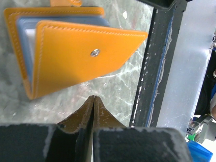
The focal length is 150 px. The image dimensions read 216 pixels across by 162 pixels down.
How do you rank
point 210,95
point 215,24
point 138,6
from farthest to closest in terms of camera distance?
point 210,95, point 215,24, point 138,6

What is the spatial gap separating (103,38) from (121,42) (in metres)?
0.02

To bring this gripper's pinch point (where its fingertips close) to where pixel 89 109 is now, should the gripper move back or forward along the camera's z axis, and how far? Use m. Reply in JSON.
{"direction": "back", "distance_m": 0.047}

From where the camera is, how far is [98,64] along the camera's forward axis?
0.490 feet

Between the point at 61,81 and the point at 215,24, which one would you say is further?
the point at 215,24

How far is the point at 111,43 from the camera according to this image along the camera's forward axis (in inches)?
5.06

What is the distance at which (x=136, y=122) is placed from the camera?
308 mm

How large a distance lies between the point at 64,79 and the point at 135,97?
176mm

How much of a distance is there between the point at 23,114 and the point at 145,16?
22.6cm

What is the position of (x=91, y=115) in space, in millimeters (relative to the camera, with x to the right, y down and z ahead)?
(-11, 22, 93)

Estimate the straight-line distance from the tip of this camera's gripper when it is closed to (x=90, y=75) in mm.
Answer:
28

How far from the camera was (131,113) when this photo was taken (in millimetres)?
286

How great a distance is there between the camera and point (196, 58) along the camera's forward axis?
515 mm

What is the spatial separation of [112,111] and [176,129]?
41.6 cm

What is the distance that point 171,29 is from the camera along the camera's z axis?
12.43 inches

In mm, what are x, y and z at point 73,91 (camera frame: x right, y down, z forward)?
(-42, 12, 173)

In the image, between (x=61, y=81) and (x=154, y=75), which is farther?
(x=154, y=75)

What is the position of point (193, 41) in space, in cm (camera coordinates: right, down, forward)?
(26.1, -12.2, 45.5)

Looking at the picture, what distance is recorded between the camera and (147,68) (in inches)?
11.40

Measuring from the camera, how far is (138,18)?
0.23 meters

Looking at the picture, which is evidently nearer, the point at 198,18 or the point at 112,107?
the point at 112,107

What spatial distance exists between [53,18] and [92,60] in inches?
2.05

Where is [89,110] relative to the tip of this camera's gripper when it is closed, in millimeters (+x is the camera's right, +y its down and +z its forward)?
(1, 2, -48)

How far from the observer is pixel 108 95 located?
22.3cm

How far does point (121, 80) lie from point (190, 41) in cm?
30.7

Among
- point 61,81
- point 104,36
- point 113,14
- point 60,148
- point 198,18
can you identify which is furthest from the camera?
point 198,18

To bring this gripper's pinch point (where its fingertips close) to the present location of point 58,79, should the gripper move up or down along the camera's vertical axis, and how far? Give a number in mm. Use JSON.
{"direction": "up", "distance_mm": 20}
